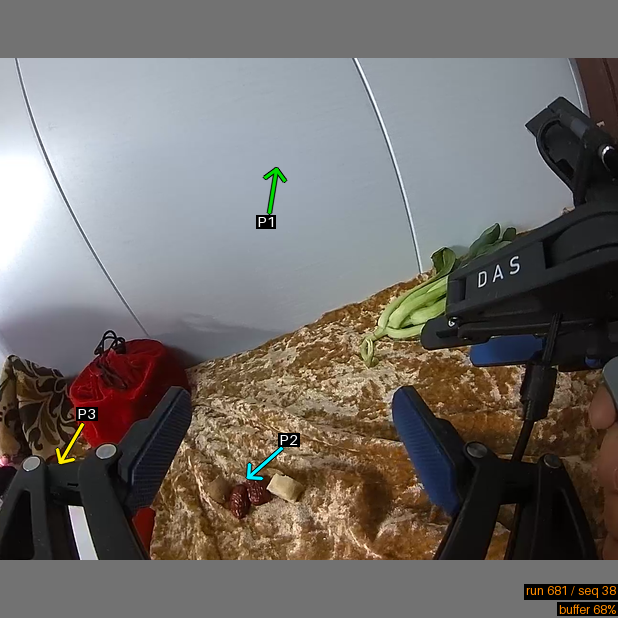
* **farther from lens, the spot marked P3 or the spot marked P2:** spot marked P3
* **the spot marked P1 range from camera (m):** 0.287
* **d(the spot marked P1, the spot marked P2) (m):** 0.305
